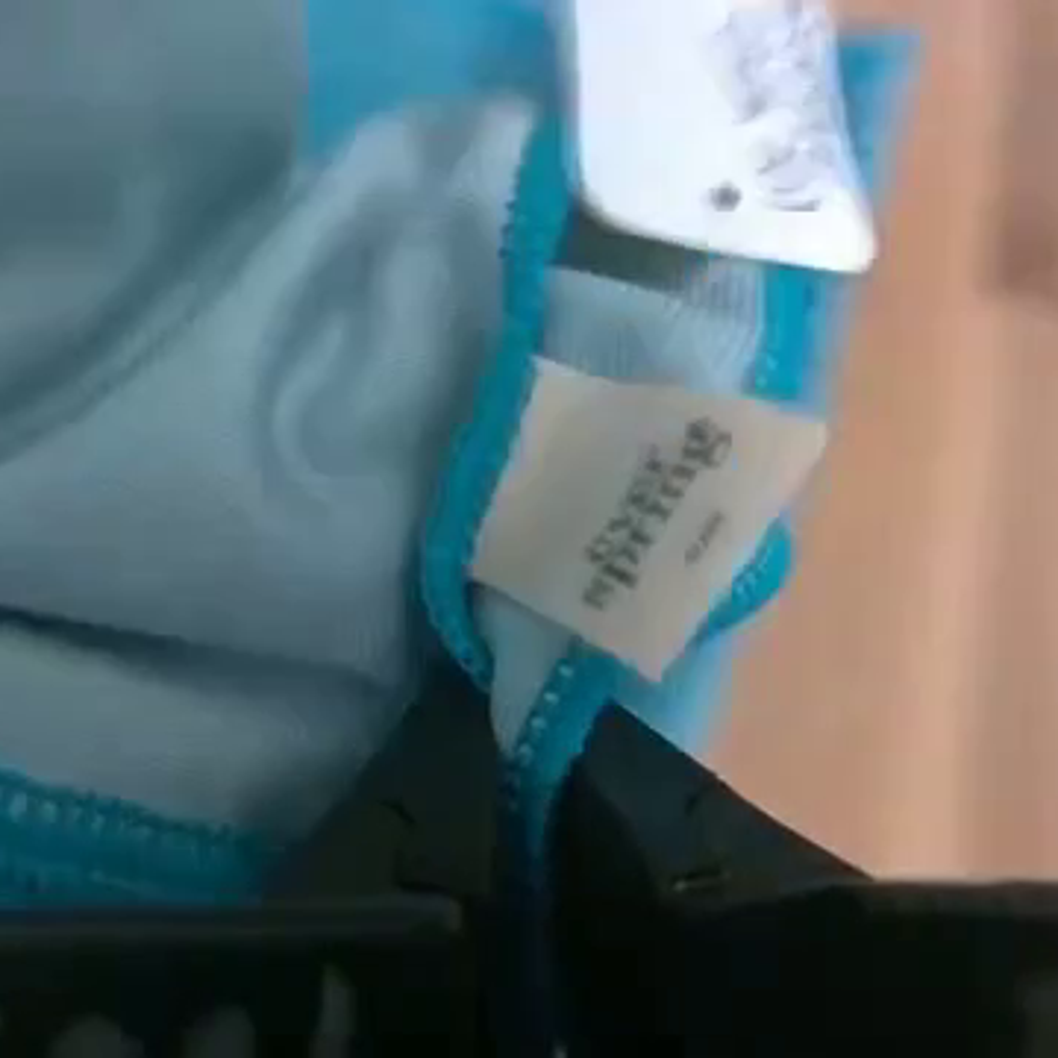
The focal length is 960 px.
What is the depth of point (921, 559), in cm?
16.9
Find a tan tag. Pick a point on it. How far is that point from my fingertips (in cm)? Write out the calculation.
Where the fingertips would meet: at (501, 696), depth ≈ 10.9 cm
Tan tag: at (653, 530), depth ≈ 9.1 cm
Ahead = object depth - fingertip depth = 9.1 - 10.9 = -1.8 cm
Right of the fingertips ≈ 1.3 cm
Down from the fingertips ≈ -1.9 cm
Distance = √(ahead² + right² + down²) = √((-1.8)² + 1.3² + (-1.9)²) = 2.9 cm
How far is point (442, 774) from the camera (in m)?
0.076
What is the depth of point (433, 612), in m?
0.102
